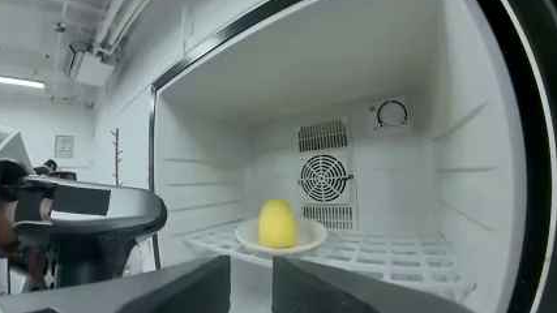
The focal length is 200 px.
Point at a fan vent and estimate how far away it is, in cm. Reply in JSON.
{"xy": [324, 175], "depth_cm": 32.4}
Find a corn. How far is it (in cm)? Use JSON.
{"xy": [278, 223], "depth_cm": 21.0}
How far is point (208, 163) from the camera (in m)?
0.354
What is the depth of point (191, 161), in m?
0.327
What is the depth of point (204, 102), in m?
0.324
